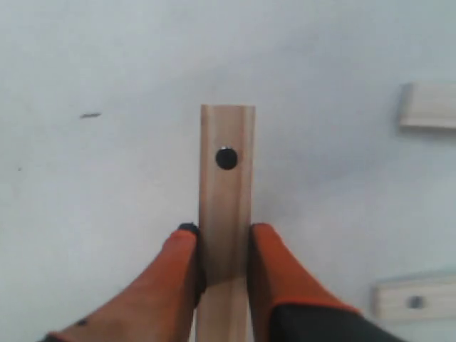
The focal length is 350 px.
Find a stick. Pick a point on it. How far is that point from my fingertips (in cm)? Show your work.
Where the fingertips would meet: pixel (225, 248), depth ≈ 12.0 cm
Stick: pixel (226, 125), depth ≈ 10.0 cm
Ahead = object depth - fingertip depth = 10.0 - 12.0 = -2.0 cm
Right of the fingertips ≈ 0.0 cm
Down from the fingertips ≈ -4.1 cm
Total distance = √(ahead² + right² + down²) = √((-2.0)² + 0.0² + (-4.1)²) = 4.6 cm
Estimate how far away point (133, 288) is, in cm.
7.5
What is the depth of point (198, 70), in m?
0.156
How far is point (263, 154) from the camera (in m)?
0.163
